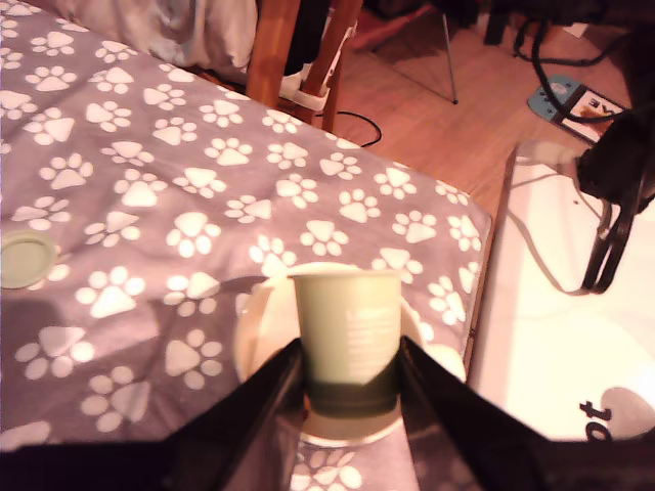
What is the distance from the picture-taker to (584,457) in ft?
0.17

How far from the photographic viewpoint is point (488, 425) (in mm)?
81

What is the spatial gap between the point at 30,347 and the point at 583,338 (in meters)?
0.32

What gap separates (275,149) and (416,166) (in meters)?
1.27

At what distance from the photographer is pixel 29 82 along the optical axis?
35.2cm

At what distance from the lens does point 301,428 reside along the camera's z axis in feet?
0.38

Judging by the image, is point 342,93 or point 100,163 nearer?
point 100,163

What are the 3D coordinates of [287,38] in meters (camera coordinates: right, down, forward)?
(-0.048, -0.233, 0.511)

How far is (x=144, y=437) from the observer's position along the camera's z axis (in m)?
0.22

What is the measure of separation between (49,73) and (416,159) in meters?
1.35

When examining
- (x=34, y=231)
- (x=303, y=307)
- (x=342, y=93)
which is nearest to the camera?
(x=303, y=307)

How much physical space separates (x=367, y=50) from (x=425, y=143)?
585mm

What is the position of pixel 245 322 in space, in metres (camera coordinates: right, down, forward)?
(-0.035, 0.030, 0.189)

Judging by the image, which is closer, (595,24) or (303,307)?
(303,307)

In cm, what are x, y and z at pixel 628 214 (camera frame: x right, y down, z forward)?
(20.5, -2.4, 31.9)

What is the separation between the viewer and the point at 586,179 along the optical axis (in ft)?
1.31

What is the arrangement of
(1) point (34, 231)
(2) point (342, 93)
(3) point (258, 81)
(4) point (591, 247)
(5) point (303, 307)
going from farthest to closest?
(2) point (342, 93), (3) point (258, 81), (4) point (591, 247), (1) point (34, 231), (5) point (303, 307)

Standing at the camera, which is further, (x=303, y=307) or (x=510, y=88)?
(x=510, y=88)

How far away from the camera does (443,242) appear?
34.3cm

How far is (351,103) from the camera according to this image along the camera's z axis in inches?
67.60

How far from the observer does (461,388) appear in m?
0.10

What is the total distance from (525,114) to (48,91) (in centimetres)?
193.2

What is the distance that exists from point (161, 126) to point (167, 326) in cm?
17.1
